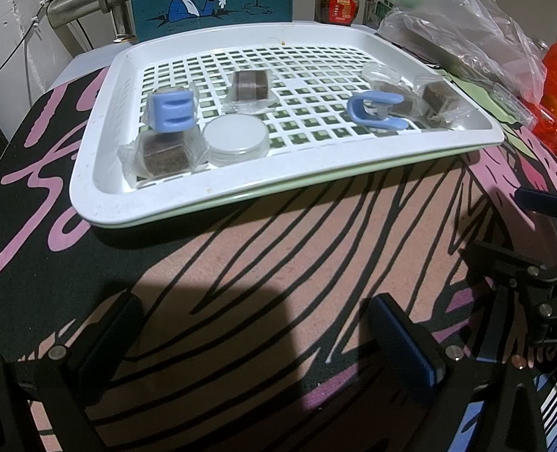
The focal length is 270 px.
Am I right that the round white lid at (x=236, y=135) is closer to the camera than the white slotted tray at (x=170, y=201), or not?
no

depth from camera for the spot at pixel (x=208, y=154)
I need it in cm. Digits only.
14.2

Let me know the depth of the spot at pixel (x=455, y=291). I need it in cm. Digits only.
12.3

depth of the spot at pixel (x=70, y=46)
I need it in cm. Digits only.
34.3

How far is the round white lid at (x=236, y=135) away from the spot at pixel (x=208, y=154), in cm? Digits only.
1.9

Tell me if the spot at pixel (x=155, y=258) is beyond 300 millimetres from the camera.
no

